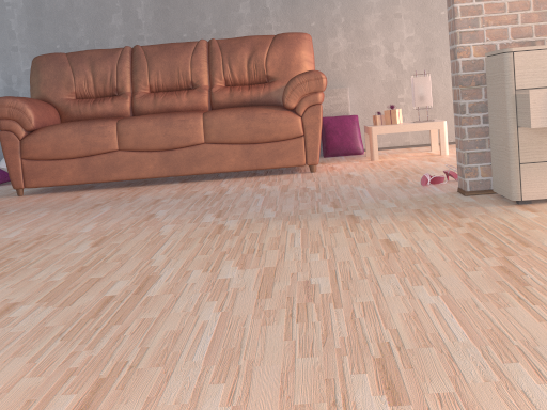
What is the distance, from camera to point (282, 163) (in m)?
6.09

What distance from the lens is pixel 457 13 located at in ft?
13.4

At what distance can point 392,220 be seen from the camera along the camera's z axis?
3588mm

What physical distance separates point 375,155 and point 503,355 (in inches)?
197

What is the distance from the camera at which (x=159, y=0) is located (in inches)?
303

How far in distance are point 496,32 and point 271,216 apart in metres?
1.25

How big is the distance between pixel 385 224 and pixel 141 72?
3670 millimetres

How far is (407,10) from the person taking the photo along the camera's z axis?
766cm

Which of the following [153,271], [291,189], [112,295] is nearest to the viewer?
[112,295]

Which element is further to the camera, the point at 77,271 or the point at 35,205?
the point at 35,205

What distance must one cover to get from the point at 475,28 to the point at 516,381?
277 centimetres

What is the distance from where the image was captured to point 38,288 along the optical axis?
2.77 m

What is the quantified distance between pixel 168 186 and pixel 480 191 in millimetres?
2416

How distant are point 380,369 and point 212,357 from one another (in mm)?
360

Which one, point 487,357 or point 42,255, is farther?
point 42,255

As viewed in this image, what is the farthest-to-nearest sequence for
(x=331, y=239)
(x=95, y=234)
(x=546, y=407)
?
(x=95, y=234)
(x=331, y=239)
(x=546, y=407)

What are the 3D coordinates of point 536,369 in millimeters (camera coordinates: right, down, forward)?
(448, 281, 1617)

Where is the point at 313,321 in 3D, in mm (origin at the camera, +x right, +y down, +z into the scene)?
(88, 258, 2091)

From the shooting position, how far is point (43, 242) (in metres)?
3.78

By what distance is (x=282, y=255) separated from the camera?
300cm

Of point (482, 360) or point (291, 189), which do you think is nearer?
point (482, 360)

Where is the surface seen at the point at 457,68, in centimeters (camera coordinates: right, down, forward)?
(80, -59, 411)

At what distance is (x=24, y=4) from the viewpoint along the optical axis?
775cm
